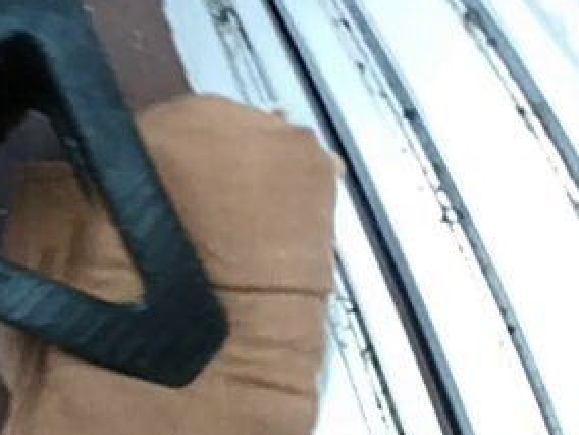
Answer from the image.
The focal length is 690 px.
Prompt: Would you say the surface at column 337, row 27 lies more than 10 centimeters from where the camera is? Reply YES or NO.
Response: YES

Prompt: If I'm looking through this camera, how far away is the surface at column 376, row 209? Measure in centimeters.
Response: Approx. 16.0 centimeters

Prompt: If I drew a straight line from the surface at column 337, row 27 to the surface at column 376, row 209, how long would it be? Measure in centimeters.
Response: Approx. 5.4 centimeters

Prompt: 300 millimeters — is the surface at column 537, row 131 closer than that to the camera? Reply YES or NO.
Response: YES

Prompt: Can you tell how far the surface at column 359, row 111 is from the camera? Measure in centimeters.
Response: Approx. 16.9 centimeters

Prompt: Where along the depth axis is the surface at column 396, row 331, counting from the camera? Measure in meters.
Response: Approx. 0.150 meters

